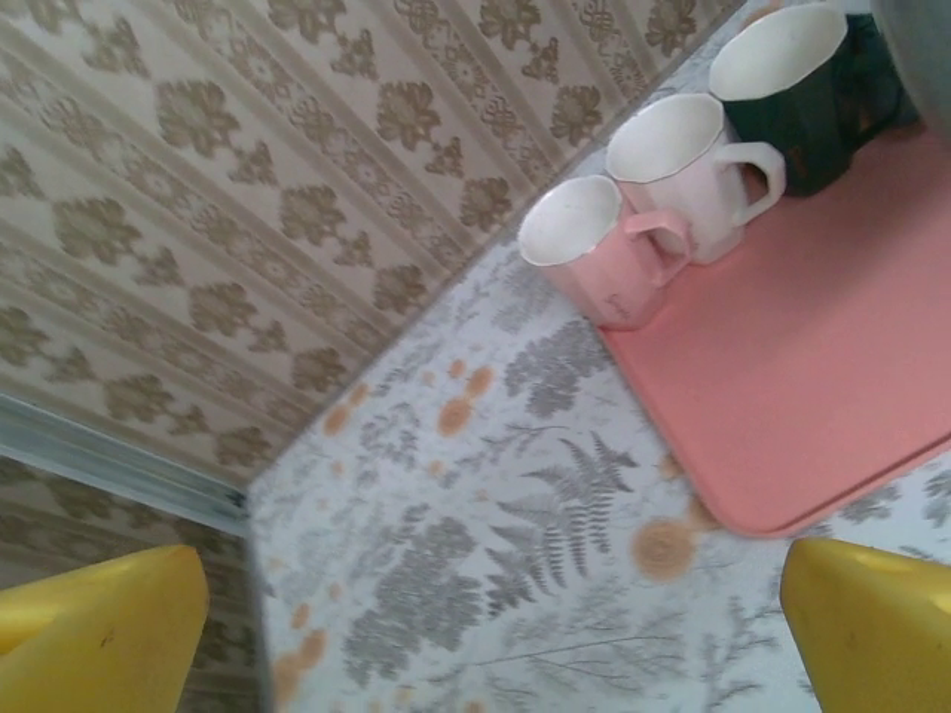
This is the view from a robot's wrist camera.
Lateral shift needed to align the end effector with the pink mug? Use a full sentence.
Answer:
Centering the tool tip on the pink mug calls for a sideways translation of 81 mm right.
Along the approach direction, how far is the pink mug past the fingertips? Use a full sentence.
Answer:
The axial distance from the jaws to the pink mug is 321 mm.
